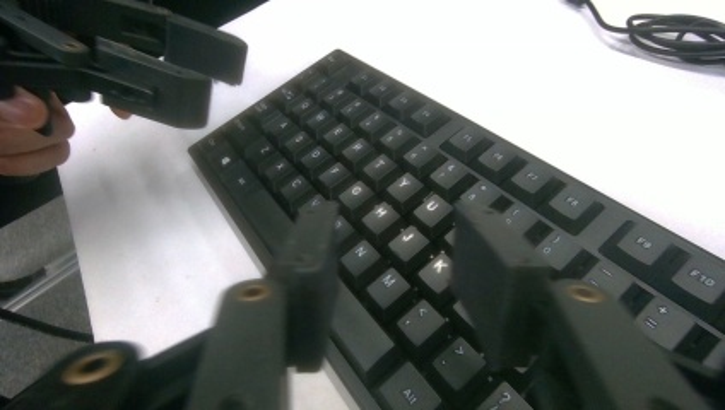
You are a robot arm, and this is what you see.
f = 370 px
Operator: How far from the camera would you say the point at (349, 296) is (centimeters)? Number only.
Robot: 15.1
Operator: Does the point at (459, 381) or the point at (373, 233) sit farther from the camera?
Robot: point at (373, 233)
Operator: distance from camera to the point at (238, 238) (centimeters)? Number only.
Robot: 20.7
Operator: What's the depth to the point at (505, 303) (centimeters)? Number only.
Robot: 7.3
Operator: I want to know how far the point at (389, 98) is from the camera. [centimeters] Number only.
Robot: 22.0
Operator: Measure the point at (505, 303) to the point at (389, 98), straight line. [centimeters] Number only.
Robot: 16.9
